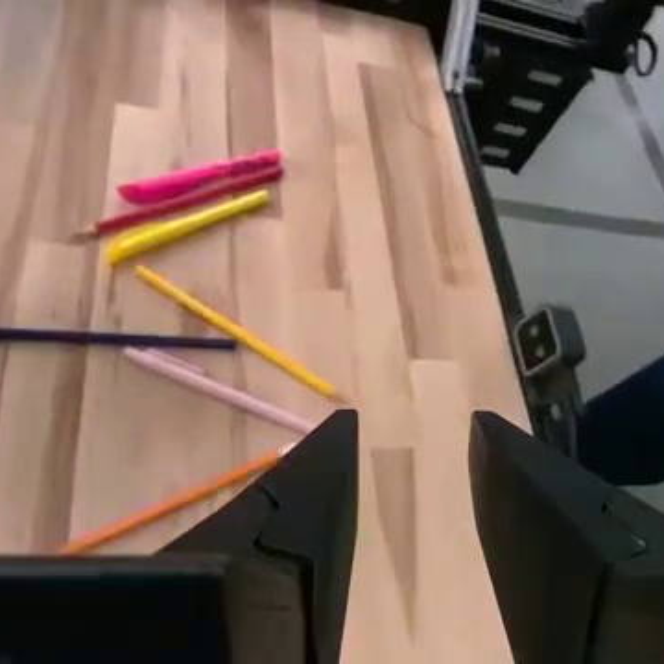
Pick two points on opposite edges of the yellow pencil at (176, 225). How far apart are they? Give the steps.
Real span: about 13.2 cm
Edges: (105, 254), (265, 191)
Span in pixels = sqrt((265 - 105)^2 + (254 - 191)^2) = 172 px
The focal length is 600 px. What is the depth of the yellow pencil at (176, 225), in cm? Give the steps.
Depth = focal length * real span / span in pixels = 600 * 13.2 / 172 = 46.0 cm
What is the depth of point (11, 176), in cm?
42.2
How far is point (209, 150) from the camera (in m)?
0.49
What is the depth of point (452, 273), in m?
0.52
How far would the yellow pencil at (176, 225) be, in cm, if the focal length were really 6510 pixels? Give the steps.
Depth = focal length * real span / span in pixels = 6510 * 13.2 / 172 = 499.6 cm
